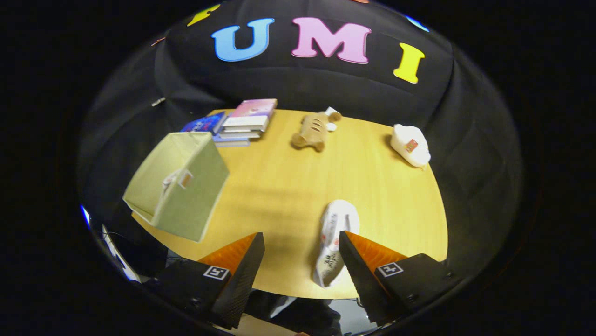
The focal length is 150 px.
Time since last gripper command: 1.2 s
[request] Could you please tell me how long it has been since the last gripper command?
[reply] 1.2 s
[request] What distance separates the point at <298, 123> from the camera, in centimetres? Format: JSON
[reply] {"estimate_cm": 63.2}
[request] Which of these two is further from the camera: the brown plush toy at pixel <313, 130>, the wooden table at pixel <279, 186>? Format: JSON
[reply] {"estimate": "brown plush toy"}
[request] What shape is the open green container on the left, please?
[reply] It is box-shaped, with flat sides and an open top.
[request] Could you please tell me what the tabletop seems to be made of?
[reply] Light-coloured wood
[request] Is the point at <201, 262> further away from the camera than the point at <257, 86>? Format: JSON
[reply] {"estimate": false}
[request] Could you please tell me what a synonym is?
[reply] A synonym is a word that has the same or nearly the same meaning as another word.
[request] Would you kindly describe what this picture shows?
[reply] A wide-angle view shows a gripper with orange-lined fingers over a wooden table holding a green box, a stack of books, a brown toy and white items, with colourful letters on a dark cloth behind.
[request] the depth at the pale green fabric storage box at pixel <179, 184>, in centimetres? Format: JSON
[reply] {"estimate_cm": 23.4}
